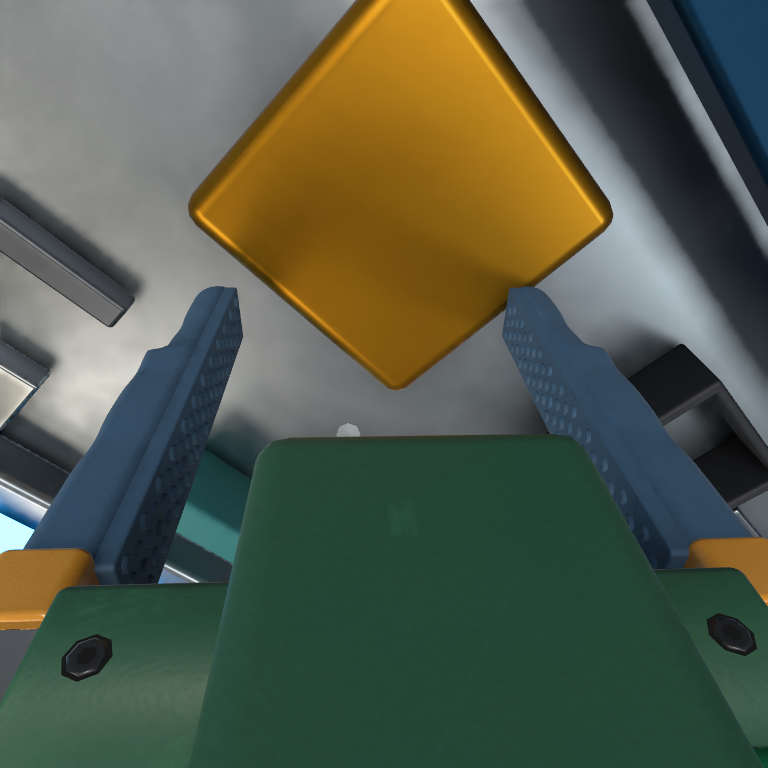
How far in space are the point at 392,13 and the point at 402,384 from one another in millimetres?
103

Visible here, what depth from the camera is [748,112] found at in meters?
0.143

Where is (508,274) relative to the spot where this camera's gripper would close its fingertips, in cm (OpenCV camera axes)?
(4.0, -1.1, -0.4)

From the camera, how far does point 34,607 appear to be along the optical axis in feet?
0.222

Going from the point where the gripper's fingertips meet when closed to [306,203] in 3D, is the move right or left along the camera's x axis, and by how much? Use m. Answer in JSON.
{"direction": "left", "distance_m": 0.018}

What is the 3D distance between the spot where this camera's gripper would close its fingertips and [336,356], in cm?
8.7

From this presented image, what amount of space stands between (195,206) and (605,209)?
11.4 cm

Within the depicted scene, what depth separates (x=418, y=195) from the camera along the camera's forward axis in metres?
0.149

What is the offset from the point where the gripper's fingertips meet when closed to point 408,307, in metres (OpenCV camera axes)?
(0.010, -0.001, 0.000)

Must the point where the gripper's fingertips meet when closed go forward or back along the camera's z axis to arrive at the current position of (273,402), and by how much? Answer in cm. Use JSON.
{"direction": "forward", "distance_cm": 9.7}

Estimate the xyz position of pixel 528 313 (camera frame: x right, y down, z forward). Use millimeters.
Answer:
(39, -19, 149)

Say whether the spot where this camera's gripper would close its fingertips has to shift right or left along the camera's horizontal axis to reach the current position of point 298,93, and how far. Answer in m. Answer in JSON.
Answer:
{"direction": "left", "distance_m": 0.018}

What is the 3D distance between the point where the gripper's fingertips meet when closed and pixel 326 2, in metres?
0.104

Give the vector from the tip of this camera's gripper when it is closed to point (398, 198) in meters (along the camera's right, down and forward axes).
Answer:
(0.007, -0.029, -0.018)

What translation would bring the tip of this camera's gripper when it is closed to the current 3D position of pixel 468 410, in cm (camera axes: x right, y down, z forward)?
(4.5, 3.5, 10.5)

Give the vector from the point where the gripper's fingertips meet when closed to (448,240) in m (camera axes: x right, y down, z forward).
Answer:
(0.021, -0.019, -0.011)

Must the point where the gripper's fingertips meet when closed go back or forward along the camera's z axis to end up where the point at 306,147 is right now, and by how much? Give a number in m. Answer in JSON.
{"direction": "back", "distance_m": 0.026}

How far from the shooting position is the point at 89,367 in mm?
249

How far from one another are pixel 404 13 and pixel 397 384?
0.103 meters

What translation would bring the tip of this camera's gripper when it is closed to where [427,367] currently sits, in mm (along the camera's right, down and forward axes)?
(17, 17, 14)
